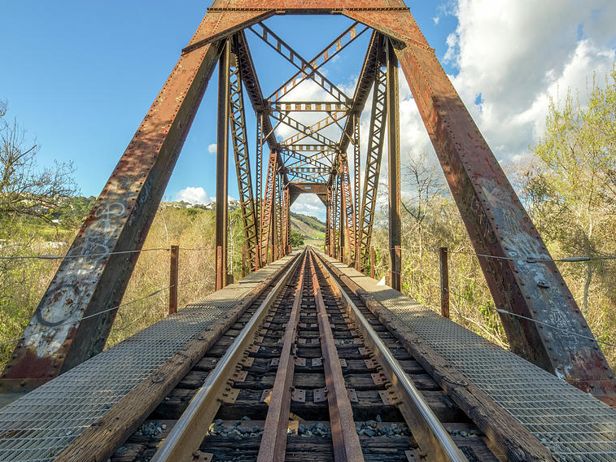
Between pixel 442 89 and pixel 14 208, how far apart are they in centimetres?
968

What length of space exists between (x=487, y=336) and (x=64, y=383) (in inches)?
497

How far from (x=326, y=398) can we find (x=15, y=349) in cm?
260

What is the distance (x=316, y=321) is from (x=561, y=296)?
3009 millimetres

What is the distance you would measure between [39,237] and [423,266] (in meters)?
13.7

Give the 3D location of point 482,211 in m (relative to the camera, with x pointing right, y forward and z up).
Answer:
(1.86, 3.42, 0.21)

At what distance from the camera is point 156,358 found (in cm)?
280

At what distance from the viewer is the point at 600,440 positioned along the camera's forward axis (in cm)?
170

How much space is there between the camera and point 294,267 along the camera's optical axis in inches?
621

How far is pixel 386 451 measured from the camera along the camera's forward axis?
5.61ft

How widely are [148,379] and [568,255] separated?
12.0 m

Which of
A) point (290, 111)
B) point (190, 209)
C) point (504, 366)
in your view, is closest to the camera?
point (504, 366)

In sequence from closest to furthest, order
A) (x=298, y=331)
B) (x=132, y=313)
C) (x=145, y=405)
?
(x=145, y=405), (x=298, y=331), (x=132, y=313)

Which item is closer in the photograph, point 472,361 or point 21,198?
point 472,361

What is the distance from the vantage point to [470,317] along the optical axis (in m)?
12.4

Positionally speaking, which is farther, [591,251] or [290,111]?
[290,111]

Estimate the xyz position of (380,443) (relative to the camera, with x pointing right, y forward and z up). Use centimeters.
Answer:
(39, 177, -116)

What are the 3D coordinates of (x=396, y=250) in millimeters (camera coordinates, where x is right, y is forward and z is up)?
(1841, 6675, -396)

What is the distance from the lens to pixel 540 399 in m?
2.12

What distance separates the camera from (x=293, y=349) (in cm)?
332

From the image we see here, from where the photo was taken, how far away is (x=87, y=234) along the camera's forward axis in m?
3.22

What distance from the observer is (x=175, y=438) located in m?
1.55

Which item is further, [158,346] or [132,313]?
[132,313]
